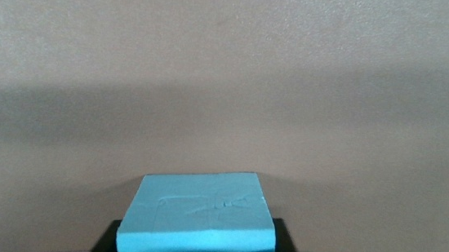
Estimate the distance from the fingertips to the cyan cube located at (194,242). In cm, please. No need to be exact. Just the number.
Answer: 5
